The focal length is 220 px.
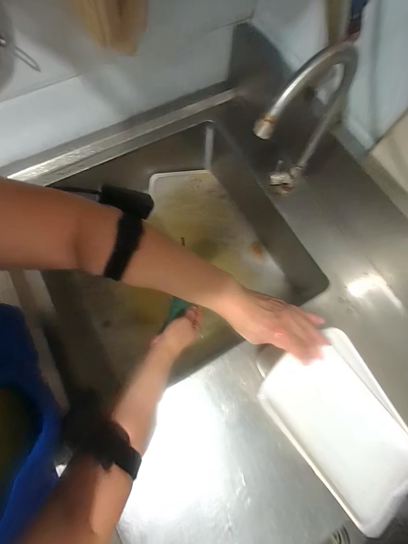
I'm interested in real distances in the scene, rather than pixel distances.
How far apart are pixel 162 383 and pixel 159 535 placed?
0.232 meters

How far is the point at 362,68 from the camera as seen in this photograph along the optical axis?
37.4 centimetres

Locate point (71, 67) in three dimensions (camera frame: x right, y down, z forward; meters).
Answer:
(-0.240, -0.369, 0.394)

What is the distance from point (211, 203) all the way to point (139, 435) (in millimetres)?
606

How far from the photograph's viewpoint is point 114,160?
1.691 feet

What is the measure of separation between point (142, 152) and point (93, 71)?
16.3 cm

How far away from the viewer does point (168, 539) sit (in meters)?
0.329

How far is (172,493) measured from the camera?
14.05 inches

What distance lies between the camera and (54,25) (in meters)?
0.337

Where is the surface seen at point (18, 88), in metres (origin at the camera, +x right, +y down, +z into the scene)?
(-0.335, -0.331, 0.394)

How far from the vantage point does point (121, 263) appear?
268mm

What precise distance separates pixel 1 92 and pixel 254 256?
62.7cm

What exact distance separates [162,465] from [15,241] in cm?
41.8

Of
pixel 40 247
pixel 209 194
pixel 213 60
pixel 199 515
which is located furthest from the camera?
pixel 209 194

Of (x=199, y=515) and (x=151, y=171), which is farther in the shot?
(x=151, y=171)

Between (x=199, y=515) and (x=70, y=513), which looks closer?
(x=70, y=513)

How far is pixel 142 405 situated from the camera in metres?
0.304

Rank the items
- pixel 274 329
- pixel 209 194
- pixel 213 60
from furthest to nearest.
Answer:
pixel 209 194, pixel 213 60, pixel 274 329

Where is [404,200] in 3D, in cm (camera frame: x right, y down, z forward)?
(35.0, -12.6, 38.2)

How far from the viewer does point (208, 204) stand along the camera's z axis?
27.31 inches

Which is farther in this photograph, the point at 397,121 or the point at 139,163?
the point at 139,163

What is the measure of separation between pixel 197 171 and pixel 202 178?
0.027m

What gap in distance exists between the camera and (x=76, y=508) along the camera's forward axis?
221 millimetres
